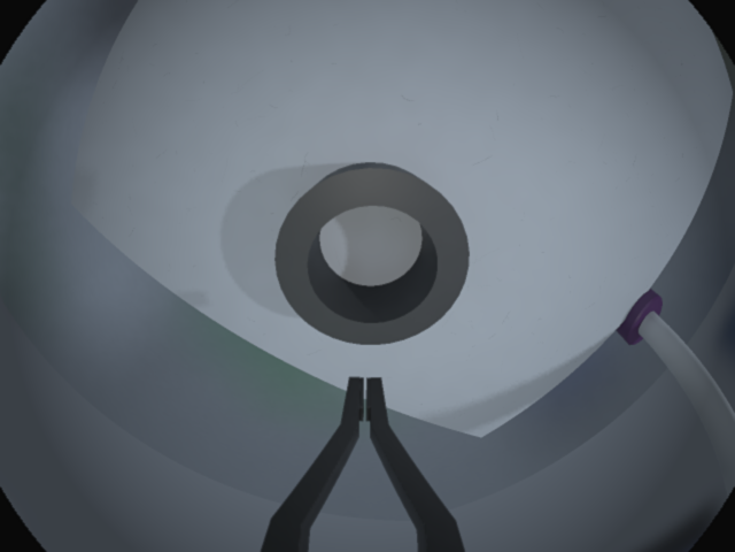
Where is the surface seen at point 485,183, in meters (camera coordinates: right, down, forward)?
(0.086, -0.068, 0.171)

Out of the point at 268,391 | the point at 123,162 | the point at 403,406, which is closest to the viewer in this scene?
the point at 123,162

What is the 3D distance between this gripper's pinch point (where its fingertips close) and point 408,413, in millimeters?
237

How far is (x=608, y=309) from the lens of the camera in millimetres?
234

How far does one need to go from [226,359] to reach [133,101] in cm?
138.3

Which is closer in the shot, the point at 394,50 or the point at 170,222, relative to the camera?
the point at 394,50

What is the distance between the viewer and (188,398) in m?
1.470

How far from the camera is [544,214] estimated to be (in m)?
0.181

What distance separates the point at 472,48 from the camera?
0.123 m

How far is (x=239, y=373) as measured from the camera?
1.287m

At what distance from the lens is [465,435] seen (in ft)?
5.486

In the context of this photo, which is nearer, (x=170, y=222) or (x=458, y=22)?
(x=458, y=22)

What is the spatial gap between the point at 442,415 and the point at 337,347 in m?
0.188

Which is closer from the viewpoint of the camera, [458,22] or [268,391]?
[458,22]

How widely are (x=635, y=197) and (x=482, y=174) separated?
20.1 cm

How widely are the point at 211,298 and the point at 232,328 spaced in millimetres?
37

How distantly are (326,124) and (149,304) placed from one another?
1486mm

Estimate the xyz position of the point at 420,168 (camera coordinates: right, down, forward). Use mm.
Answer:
(37, -73, 167)

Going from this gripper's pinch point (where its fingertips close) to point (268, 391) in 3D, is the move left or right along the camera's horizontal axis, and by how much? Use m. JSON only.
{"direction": "left", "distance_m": 0.578}

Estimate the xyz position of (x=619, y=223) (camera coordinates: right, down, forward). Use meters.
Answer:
(0.262, -0.054, 0.180)

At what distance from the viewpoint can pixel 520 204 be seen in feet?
0.583

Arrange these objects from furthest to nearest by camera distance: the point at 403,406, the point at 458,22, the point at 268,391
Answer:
1. the point at 268,391
2. the point at 403,406
3. the point at 458,22

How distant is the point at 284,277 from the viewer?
152mm

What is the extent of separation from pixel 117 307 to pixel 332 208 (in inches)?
71.03

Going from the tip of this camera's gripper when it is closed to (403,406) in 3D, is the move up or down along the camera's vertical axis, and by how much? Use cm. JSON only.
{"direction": "down", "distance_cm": 11.2}

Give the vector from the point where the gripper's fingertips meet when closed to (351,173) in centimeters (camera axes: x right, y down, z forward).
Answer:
(-0.7, -9.9, 1.5)

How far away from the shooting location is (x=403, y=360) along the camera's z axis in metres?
0.253
